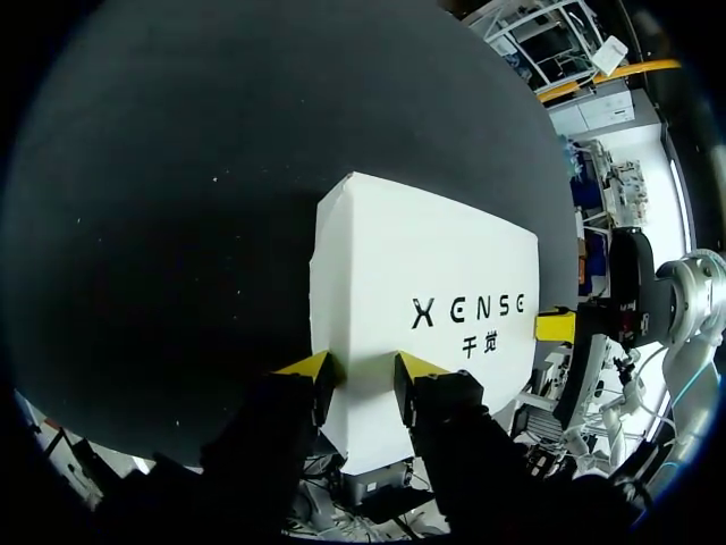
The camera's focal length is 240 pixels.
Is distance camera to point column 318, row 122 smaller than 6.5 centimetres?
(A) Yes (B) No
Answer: B
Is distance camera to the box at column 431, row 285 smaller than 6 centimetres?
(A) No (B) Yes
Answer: A
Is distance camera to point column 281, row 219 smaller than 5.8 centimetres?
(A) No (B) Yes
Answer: A
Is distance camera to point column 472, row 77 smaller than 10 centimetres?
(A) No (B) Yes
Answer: A
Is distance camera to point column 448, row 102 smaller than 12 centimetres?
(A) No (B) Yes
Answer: A
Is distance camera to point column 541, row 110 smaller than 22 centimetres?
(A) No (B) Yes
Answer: A
